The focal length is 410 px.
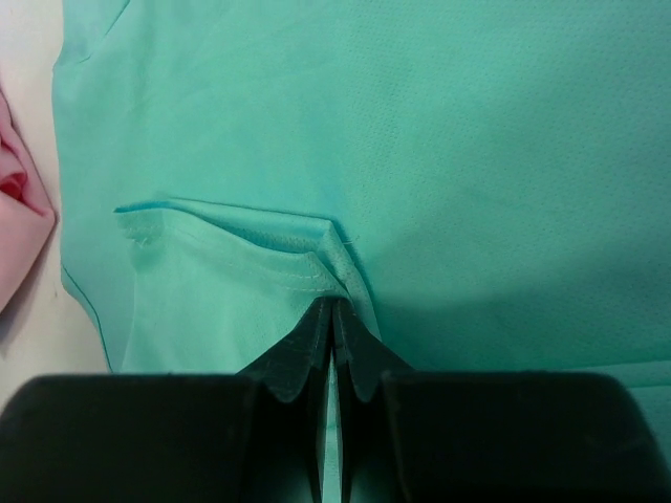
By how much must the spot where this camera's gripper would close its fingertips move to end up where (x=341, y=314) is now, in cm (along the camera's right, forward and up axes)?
(0.5, -2.6, -0.1)

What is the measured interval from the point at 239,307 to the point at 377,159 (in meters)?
0.092

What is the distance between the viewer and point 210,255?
0.192 metres

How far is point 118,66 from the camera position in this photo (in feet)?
0.759

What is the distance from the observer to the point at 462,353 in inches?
5.05

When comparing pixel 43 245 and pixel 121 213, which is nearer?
pixel 121 213

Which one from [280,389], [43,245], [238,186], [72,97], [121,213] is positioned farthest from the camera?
[43,245]

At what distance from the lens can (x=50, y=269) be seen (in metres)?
0.323

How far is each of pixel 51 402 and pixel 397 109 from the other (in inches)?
4.93

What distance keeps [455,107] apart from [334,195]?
0.050 metres

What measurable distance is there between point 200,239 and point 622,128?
16.5cm

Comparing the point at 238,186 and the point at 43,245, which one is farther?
the point at 43,245

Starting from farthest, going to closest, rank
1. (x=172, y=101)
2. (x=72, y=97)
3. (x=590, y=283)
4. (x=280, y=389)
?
(x=72, y=97), (x=172, y=101), (x=590, y=283), (x=280, y=389)

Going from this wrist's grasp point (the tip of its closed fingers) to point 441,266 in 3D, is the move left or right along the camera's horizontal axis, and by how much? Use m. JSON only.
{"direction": "right", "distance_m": 0.036}

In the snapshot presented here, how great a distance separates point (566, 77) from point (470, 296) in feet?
0.212

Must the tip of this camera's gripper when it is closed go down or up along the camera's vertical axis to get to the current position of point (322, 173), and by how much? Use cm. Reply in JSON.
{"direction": "up", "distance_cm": 4.7}

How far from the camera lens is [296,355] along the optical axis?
0.298 feet

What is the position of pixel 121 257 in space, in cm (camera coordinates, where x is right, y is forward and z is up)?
(-12.9, 24.9, -0.4)

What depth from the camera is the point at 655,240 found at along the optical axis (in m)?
0.099

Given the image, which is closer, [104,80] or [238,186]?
[238,186]

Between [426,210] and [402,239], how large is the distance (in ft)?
0.040

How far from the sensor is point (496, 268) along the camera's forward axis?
4.68 inches

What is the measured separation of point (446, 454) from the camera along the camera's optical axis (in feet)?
0.096

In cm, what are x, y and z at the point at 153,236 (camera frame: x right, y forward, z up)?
(-9.7, 22.2, 0.7)

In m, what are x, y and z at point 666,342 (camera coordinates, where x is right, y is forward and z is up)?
(0.081, 0.099, -0.022)

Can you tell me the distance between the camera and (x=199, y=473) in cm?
3.1

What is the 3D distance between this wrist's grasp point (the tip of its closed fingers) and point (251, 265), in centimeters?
4.3
